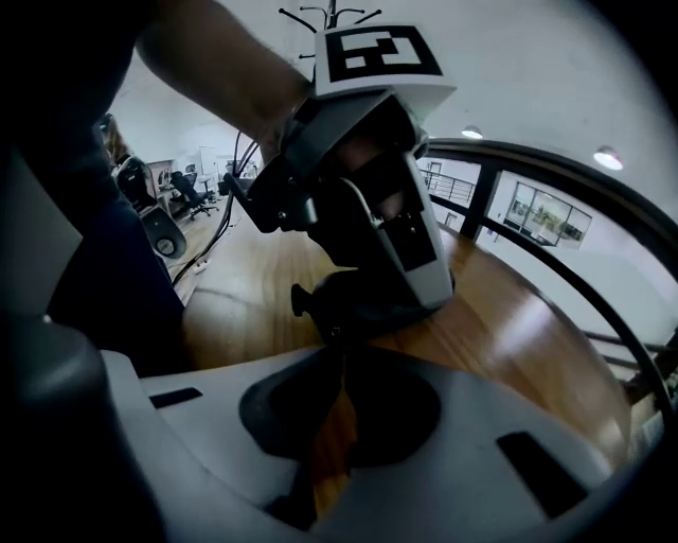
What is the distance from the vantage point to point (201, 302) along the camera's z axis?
152mm

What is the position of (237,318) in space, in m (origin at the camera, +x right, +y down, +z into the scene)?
(-0.107, 0.053, 0.143)

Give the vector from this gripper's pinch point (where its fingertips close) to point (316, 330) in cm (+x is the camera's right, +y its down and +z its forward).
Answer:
(-1.7, 0.6, 3.6)

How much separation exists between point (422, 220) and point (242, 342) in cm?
17.2

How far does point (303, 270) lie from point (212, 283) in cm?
12.8

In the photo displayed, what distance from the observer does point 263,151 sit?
10.9 centimetres

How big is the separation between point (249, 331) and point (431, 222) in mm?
174

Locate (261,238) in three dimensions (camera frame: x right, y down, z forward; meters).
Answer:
(-0.165, -0.058, 0.302)

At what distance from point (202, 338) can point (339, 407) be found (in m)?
0.138

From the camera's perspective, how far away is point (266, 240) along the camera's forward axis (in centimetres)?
29.4

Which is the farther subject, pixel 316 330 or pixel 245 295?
pixel 245 295

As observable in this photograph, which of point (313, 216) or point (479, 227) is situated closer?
point (313, 216)

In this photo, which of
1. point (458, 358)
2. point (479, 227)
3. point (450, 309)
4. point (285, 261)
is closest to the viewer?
point (458, 358)

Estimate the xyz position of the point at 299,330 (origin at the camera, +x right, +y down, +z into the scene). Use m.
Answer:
(-0.040, 0.059, 0.141)

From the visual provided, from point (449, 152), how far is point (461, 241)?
37.8 cm

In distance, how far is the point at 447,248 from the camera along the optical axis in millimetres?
306

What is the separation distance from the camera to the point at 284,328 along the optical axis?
142 millimetres

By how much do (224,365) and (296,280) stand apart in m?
0.124

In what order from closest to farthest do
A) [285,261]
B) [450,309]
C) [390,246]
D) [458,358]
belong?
1. [390,246]
2. [458,358]
3. [450,309]
4. [285,261]

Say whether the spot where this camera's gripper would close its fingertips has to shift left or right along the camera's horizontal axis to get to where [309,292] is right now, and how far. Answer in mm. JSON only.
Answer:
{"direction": "left", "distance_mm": 31}

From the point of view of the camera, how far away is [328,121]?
6.6cm

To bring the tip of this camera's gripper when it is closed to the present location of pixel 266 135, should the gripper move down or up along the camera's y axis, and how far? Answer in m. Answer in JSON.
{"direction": "up", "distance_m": 0.161}

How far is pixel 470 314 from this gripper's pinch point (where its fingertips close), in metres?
0.174

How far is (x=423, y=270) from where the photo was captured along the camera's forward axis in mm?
101

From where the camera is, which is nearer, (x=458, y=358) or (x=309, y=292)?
(x=458, y=358)

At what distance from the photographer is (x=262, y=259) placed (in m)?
0.237

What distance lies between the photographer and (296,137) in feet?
0.240
